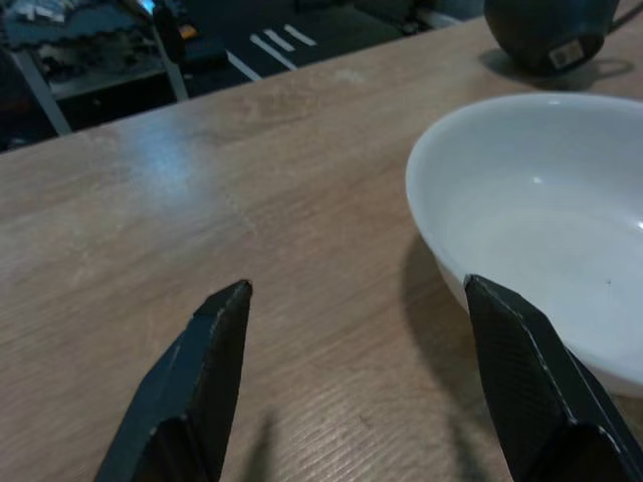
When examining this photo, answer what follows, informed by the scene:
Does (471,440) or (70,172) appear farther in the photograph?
(70,172)

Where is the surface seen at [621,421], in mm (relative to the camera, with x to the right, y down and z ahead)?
(46, 28, 65)

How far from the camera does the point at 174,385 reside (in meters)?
0.069

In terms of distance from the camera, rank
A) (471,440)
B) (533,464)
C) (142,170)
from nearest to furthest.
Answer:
(533,464) < (471,440) < (142,170)

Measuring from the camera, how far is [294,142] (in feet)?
0.948

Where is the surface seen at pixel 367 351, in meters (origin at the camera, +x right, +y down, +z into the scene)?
(0.017, 0.048, 0.175)

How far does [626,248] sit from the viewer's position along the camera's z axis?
0.193 meters

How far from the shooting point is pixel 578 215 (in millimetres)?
208

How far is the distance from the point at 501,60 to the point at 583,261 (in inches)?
9.70

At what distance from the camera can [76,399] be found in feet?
0.539

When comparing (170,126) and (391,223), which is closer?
(391,223)

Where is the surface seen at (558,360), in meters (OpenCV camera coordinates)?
(0.041, 0.022, 0.074)

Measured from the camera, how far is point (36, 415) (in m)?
0.160

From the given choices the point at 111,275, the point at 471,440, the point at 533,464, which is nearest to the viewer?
the point at 533,464

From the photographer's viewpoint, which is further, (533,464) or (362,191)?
(362,191)

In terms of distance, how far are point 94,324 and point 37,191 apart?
0.408 ft

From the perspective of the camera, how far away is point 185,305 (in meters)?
0.194

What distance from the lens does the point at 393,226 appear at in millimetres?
227

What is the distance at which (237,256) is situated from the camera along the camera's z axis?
0.215 m

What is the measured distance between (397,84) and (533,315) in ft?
0.969

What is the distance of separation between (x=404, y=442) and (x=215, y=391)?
0.312ft

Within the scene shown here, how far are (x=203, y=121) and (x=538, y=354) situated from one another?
29.2cm
